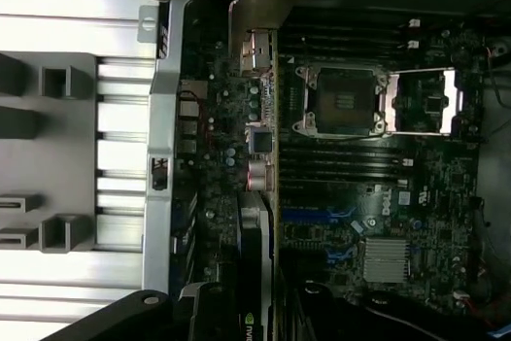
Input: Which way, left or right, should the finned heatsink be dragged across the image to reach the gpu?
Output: Left.
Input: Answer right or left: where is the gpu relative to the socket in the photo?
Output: Left.
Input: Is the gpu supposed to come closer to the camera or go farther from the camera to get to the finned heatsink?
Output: Farther.
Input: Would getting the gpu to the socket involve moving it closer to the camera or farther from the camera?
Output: Farther.
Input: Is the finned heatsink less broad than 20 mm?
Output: Nope.
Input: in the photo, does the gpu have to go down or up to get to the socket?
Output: Up.
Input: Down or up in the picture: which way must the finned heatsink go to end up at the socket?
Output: Up.
